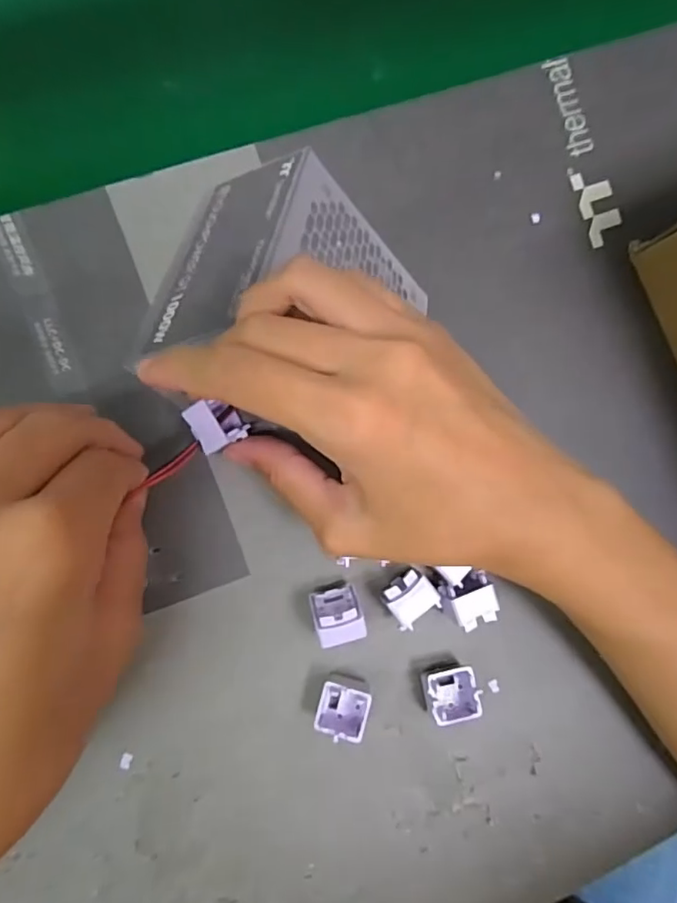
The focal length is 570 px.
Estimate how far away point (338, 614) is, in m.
0.22
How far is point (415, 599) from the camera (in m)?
0.23
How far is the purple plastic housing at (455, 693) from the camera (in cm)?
24.0
